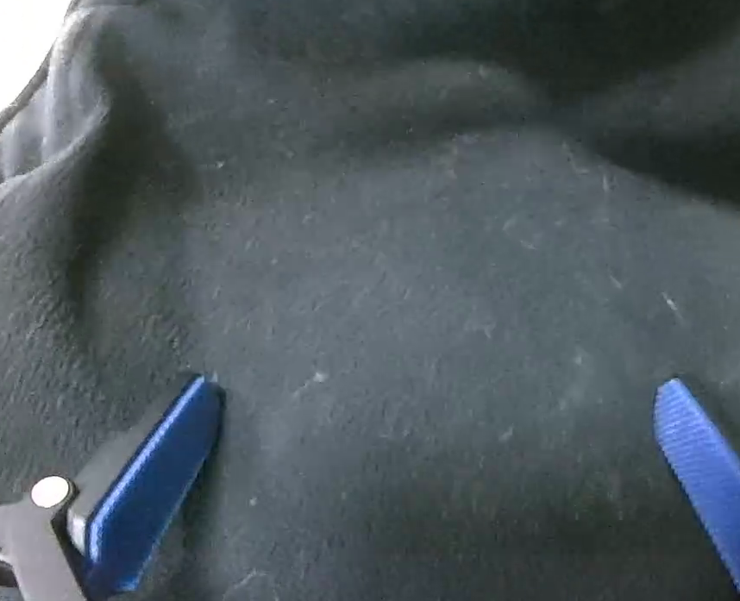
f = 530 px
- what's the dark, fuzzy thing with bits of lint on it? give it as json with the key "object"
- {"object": "dark fleece-like fabric"}
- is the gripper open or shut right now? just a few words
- open, jaws spread apart
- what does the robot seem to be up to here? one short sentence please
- it seems to be getting ready to handle some dark, soft fabric.
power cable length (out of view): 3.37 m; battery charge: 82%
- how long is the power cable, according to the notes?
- 3.37 m
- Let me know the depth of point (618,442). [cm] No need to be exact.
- 11 cm
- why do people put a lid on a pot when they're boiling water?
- the lid keeps the heat in so the water boils faster.
